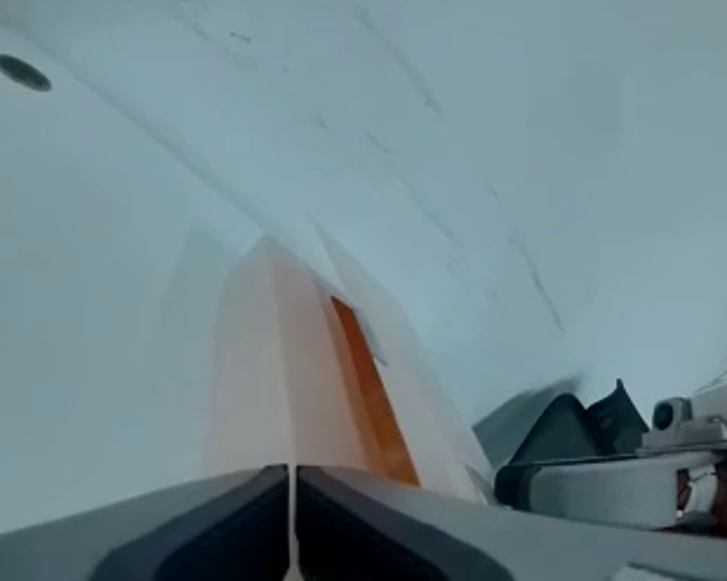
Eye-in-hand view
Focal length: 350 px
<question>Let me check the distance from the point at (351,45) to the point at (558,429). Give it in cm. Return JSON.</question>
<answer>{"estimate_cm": 106.0}</answer>
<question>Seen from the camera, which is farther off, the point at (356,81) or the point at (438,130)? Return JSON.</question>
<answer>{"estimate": "point at (438,130)"}</answer>
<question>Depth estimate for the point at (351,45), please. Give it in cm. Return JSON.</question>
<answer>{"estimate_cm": 42.9}</answer>
